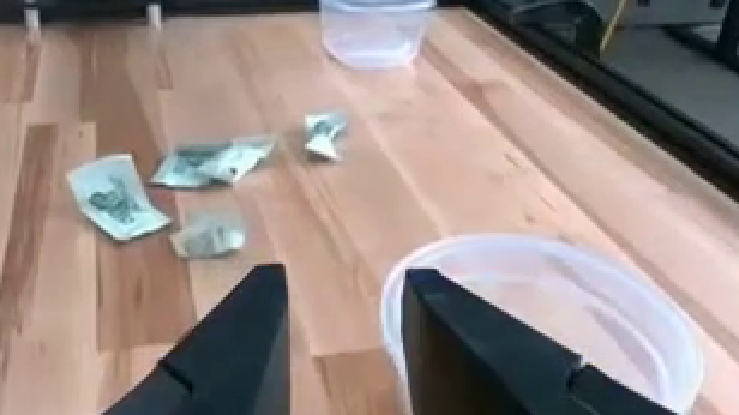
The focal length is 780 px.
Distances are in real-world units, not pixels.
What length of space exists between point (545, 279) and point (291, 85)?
327 mm

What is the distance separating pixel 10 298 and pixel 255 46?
1.239ft

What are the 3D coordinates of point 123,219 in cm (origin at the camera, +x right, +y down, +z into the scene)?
(-13.8, 0.7, 41.9)

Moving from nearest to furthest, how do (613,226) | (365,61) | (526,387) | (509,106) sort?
(526,387) < (613,226) < (509,106) < (365,61)

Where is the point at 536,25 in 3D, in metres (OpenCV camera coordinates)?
(0.153, -0.171, 0.736)

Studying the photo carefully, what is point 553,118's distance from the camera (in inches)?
23.29

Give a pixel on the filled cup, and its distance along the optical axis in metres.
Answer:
[375,25], 0.636 metres

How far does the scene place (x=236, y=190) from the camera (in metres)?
0.46

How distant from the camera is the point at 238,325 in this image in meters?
0.09

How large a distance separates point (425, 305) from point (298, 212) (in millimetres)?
358

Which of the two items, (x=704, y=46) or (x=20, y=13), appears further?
(x=704, y=46)

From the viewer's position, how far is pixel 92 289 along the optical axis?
37.0 centimetres

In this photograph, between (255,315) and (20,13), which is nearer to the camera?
(255,315)

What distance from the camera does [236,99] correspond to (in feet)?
1.89

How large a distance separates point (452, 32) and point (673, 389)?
512 mm

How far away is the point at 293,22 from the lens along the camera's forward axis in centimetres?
74.5

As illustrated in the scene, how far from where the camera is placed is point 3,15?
27.11 inches

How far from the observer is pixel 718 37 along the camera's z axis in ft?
11.47
